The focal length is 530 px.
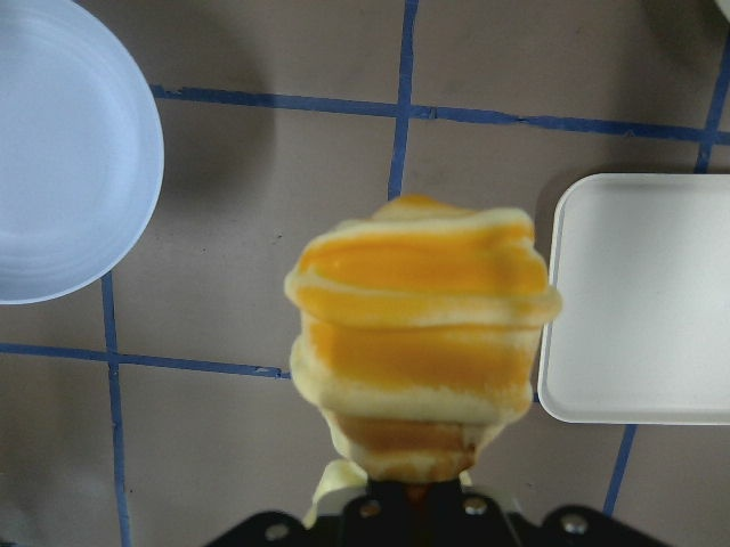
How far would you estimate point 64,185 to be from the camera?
1.450 feet

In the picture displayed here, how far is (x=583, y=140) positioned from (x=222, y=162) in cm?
28.6

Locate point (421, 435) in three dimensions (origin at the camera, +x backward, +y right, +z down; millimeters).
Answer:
(-119, 12, 36)

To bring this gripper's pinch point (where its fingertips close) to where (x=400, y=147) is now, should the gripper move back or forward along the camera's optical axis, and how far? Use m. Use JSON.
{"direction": "forward", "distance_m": 0.261}

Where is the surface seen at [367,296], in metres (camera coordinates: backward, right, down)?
(-0.116, 0.000, 0.005)

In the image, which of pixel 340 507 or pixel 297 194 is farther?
pixel 297 194

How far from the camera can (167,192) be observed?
1.450 feet

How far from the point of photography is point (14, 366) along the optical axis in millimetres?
498

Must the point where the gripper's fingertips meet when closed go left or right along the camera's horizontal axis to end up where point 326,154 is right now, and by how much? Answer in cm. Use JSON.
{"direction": "left", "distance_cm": 4.4}

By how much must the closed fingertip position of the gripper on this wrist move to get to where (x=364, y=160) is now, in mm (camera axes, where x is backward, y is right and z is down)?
(-265, -14, -149)

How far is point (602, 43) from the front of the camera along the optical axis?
392 mm

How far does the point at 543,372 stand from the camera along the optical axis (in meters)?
0.47

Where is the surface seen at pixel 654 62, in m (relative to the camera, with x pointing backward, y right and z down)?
(-0.394, 0.214, -0.158)

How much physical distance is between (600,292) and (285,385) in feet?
0.95

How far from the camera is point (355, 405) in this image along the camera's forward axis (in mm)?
116

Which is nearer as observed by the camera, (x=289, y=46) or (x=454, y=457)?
(x=454, y=457)

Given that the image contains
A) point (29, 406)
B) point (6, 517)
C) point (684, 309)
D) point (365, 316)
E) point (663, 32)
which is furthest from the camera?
point (6, 517)

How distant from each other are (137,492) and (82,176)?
1.039 feet

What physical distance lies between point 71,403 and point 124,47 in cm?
33.0

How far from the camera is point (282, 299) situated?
46.4cm

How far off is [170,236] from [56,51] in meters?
0.16

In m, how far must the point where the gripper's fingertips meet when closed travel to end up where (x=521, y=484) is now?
0.40

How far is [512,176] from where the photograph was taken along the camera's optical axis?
423mm

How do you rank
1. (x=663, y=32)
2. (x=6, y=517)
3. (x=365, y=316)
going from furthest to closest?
(x=6, y=517), (x=663, y=32), (x=365, y=316)

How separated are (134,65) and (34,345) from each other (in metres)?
0.28

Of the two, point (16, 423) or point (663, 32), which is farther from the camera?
point (16, 423)

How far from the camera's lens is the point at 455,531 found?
0.11m
